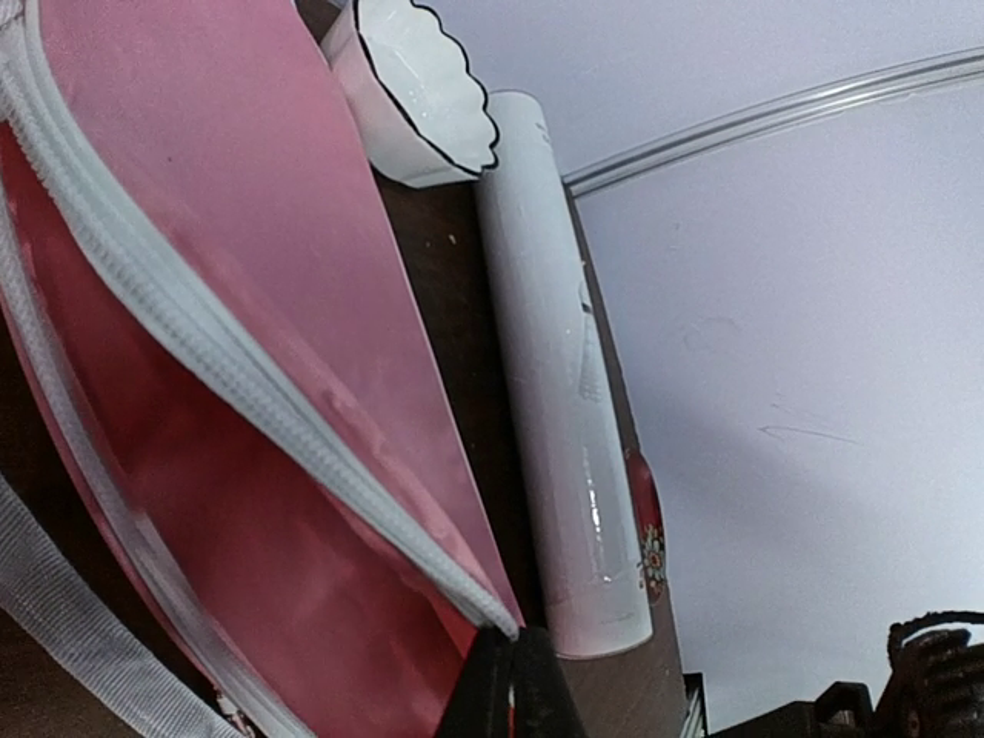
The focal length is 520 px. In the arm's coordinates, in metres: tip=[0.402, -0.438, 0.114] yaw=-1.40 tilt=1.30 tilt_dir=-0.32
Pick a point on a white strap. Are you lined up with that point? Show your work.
White strap: pixel (142, 683)
Spot straight below the gripper: (274, 644)
Gap right in the image: about -0.033 m
Gap up in the image: about -0.020 m
Image right, in the arm's axes = (cos(yaw), sin(yaw)) = (cos(-1.40), sin(-1.40)) = (0.170, -0.985)
Image up, in the arm's axes = (-sin(yaw), cos(yaw)) = (0.985, 0.170)
Move = gap right * image right + gap up * image up = -0.033 * (0.170, -0.985) + (-0.020) * (0.985, 0.170) = (-0.025, 0.029) m
Goal = tip + move = (0.402, -0.438) + (-0.025, 0.029) = (0.377, -0.409) m
Length of the move = sqrt((-0.025)^2 + 0.029^2) = 0.038 m
Lined up (within 0.02 m)? 0.038 >= 0.02, so no
